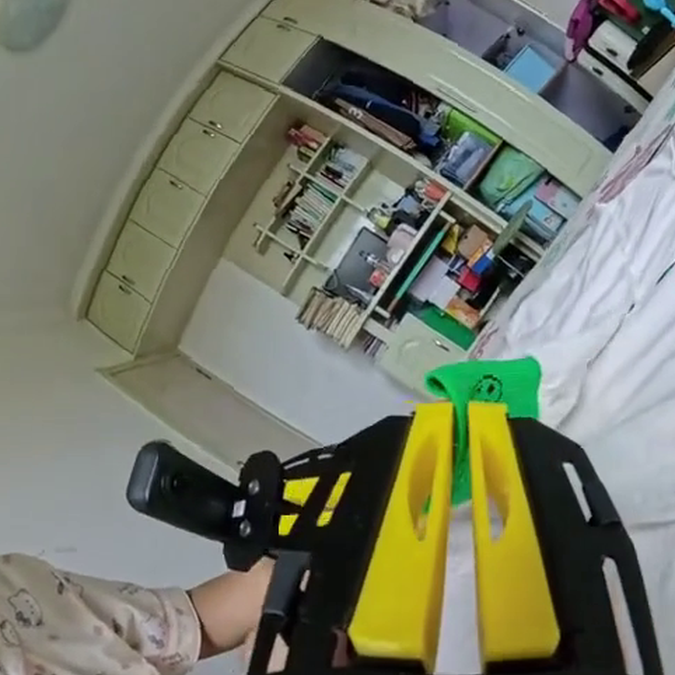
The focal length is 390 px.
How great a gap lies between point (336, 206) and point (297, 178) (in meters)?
0.520

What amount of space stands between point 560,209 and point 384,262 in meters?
1.651

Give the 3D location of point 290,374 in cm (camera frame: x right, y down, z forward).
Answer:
(-53.4, 40.1, 451.6)

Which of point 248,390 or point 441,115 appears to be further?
point 248,390

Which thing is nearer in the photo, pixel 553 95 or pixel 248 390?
pixel 553 95

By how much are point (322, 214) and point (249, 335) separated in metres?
1.543

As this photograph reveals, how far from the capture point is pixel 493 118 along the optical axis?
295.7 centimetres

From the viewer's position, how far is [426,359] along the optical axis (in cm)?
346.6

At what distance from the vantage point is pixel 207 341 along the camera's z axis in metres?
4.755

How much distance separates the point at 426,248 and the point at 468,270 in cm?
47.3

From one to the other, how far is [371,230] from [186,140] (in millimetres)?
2118

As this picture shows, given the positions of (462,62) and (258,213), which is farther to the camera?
(258,213)

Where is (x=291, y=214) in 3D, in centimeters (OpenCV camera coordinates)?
(-50.9, -127.3, 417.0)

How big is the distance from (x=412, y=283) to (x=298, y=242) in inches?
51.13

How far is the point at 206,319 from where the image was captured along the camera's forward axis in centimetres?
473.5

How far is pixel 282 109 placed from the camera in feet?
12.218

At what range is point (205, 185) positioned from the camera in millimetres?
3812

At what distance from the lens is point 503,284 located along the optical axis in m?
3.439

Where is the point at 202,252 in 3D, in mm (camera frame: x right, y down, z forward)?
(-1487, -934, 4317)

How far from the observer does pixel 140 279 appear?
13.551ft

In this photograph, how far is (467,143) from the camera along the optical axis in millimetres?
3152
